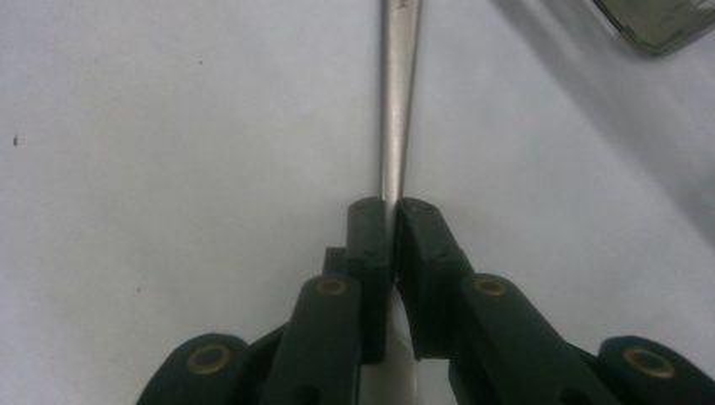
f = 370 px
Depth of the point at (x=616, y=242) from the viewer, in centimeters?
About 11.0cm

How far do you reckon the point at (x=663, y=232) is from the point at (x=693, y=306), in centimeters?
About 2.3cm

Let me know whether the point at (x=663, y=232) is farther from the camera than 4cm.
Yep

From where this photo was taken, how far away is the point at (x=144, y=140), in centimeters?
About 11.3cm

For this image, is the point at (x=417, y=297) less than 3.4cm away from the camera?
Nope

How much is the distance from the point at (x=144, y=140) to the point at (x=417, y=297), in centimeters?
About 9.6cm

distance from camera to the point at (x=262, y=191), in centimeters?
About 11.2cm

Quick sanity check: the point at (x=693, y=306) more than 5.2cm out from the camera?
Yep

